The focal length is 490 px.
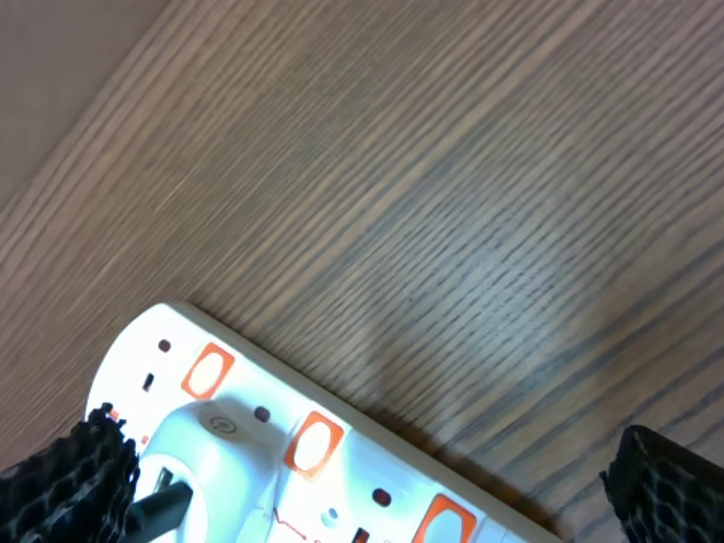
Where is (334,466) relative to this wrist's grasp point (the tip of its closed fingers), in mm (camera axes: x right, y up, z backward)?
(-13, -35, -80)

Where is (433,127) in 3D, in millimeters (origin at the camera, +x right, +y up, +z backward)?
(29, 58, -197)

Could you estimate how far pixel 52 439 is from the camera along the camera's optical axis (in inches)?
10.34

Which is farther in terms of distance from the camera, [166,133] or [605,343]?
[166,133]

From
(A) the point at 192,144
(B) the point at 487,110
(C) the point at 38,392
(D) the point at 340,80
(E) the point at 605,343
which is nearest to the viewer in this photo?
(E) the point at 605,343

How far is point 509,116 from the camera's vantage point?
0.612 feet

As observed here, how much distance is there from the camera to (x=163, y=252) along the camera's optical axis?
244mm

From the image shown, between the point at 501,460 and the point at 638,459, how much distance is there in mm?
97

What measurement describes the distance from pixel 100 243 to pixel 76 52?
98 mm

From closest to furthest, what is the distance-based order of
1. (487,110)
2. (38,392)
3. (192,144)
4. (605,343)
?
(605,343) < (487,110) < (192,144) < (38,392)

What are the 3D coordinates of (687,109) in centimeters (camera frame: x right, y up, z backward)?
(11.3, 5.6, -16.4)

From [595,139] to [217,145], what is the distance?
0.547 ft

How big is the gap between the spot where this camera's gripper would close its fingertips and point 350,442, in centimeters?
8.6

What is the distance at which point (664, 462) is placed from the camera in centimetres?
7.9

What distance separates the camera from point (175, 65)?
252 mm

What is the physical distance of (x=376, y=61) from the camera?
8.26 inches

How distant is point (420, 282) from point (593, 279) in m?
0.064

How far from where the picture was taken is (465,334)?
18.6 centimetres

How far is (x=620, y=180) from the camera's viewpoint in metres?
0.170

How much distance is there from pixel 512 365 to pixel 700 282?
68mm

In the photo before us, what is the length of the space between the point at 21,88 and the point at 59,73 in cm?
1.9

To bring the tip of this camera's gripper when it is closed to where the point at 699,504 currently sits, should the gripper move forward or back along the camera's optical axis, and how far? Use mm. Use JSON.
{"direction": "back", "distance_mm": 24}

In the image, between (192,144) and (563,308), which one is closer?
(563,308)

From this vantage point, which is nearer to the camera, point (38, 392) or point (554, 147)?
point (554, 147)

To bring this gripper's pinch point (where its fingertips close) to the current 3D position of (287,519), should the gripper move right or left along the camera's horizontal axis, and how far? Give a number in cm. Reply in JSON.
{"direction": "left", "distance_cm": 3.0}

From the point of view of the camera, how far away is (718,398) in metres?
0.153

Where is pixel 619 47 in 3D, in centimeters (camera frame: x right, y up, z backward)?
(9.4, 8.2, -17.3)
